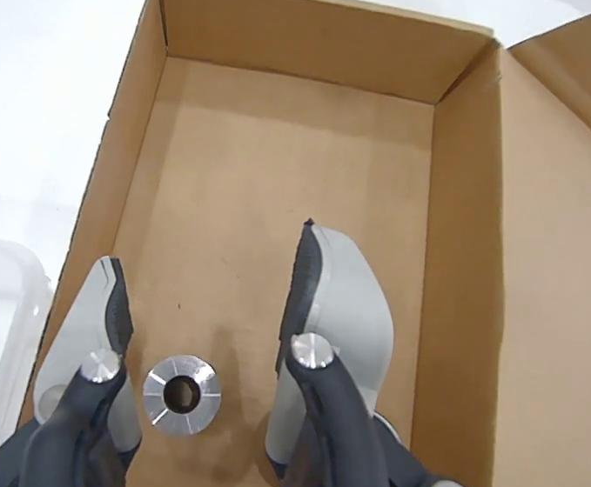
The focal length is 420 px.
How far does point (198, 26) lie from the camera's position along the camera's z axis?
0.907 feet

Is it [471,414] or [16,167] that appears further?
[16,167]

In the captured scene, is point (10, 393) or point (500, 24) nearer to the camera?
point (10, 393)

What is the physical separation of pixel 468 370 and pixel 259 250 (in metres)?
0.14

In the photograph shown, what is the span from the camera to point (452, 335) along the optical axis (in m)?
0.25

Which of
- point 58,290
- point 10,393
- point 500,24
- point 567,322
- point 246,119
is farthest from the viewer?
point 500,24

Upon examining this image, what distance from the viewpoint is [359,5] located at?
0.848 ft

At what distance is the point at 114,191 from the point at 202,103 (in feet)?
0.33

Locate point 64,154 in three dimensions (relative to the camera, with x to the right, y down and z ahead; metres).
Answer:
(-0.160, -0.063, 0.268)

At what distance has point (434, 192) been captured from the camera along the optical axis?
0.987 ft

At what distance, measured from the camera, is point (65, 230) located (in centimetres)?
25.3

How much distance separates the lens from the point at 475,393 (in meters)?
0.22

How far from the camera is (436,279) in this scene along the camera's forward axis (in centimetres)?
27.4

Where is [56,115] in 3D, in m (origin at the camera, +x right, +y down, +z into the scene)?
(-0.171, -0.093, 0.275)

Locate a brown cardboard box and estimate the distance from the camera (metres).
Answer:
[289,164], 0.292 metres

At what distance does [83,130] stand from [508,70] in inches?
10.97

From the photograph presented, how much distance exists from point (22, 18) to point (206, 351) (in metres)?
0.29

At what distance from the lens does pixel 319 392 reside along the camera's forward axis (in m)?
0.08
